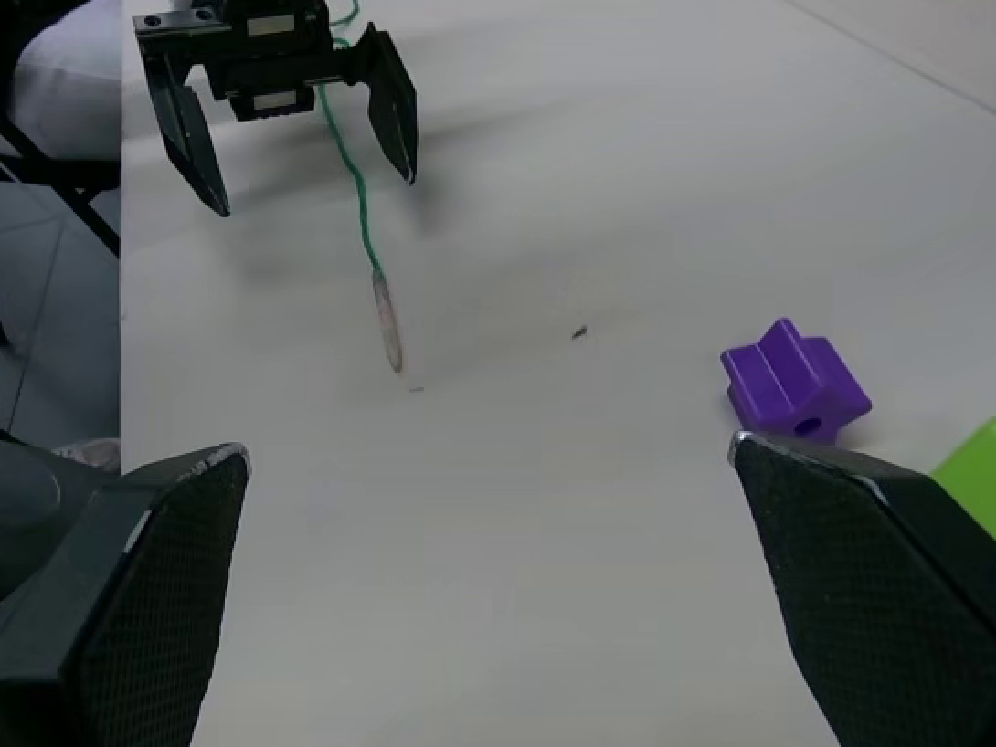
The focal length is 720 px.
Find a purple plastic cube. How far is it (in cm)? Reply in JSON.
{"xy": [792, 388], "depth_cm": 20.2}
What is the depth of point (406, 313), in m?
0.28
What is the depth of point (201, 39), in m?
0.28
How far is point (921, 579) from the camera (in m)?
0.07
